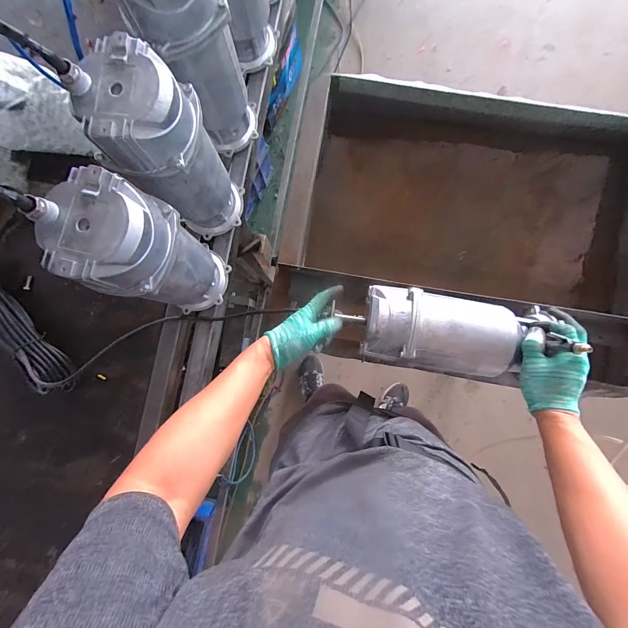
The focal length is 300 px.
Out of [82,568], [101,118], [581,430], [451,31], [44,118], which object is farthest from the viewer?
[451,31]

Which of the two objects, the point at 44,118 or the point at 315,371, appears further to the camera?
the point at 315,371

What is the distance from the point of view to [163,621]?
197 mm

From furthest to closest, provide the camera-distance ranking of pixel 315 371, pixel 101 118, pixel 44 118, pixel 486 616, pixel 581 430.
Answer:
pixel 315 371 > pixel 44 118 > pixel 581 430 > pixel 101 118 > pixel 486 616

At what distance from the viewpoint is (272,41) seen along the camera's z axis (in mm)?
647

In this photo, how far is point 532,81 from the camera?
4.794ft

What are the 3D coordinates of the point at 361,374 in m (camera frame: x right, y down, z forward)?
(0.221, 0.279, 1.395)

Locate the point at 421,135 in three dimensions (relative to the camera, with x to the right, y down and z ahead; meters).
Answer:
(0.255, -0.424, 0.717)

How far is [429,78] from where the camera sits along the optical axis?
1550 mm

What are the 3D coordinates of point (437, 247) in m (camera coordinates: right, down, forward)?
(0.327, -0.175, 0.795)

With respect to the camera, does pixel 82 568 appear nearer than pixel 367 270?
Yes

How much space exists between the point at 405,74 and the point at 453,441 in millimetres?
1806

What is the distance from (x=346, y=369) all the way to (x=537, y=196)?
941mm

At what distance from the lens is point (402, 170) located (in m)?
0.765

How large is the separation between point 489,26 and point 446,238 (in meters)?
1.507

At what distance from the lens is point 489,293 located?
30.12 inches

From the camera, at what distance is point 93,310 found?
1.980ft

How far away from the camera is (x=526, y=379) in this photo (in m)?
0.449

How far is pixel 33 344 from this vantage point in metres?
0.560

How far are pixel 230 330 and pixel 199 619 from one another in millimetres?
1123

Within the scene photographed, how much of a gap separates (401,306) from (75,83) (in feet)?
1.577

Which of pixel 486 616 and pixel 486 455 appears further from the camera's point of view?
pixel 486 455

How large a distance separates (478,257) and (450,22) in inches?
61.28
